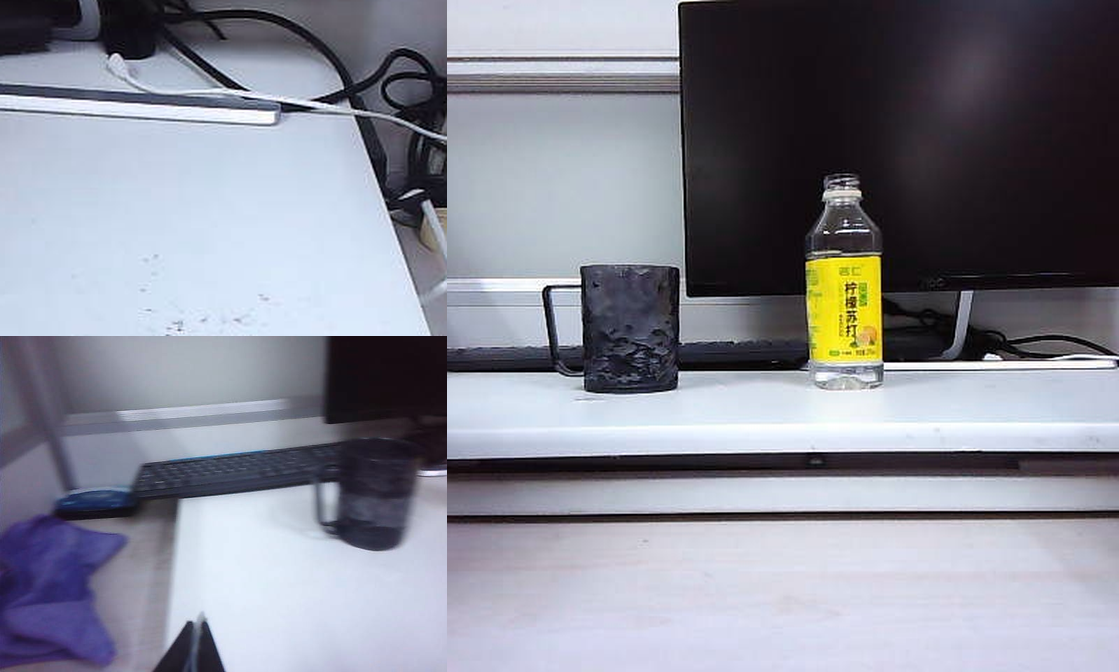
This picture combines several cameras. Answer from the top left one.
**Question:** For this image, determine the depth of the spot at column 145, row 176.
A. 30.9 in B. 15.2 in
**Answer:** B.

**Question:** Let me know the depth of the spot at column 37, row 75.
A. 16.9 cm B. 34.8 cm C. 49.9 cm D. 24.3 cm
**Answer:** C.

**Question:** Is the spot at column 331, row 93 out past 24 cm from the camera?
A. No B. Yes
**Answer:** B.

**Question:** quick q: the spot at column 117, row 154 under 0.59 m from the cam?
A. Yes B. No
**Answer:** A.

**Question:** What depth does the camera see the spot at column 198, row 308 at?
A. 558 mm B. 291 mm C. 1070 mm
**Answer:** B.

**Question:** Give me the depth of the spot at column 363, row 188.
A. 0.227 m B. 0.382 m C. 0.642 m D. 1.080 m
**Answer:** B.

